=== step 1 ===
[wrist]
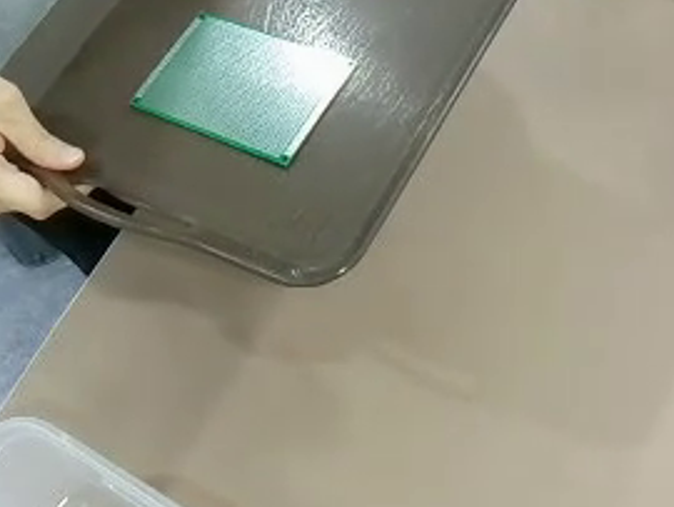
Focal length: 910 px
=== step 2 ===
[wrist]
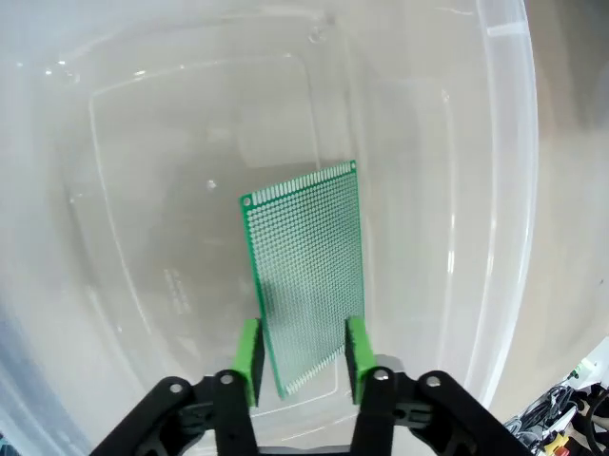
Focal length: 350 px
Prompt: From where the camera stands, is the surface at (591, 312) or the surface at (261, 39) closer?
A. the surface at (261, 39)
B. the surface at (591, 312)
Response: A.

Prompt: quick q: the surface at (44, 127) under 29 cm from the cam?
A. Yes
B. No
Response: A.

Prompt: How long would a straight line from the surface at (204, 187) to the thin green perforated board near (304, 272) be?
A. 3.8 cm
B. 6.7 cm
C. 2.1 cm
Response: B.

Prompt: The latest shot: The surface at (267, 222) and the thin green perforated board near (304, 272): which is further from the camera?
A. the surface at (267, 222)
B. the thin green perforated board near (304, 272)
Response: B.

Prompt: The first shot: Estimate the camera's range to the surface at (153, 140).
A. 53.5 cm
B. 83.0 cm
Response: A.

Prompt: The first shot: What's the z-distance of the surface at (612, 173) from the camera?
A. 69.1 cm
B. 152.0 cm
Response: A.

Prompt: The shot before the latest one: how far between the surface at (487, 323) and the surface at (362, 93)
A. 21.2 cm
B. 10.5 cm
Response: A.

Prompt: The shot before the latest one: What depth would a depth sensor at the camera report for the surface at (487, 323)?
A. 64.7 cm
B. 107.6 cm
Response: A.

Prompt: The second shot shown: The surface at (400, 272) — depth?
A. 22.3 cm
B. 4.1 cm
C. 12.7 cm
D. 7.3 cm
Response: A.

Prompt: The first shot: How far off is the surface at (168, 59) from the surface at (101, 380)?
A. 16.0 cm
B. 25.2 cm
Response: B.

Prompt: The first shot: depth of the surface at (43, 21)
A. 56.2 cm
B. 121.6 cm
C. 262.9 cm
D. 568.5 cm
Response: A.

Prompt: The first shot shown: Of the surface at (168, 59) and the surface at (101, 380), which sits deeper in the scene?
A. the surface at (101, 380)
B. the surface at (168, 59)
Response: A.

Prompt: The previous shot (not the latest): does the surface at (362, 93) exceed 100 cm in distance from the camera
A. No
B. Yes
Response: A.

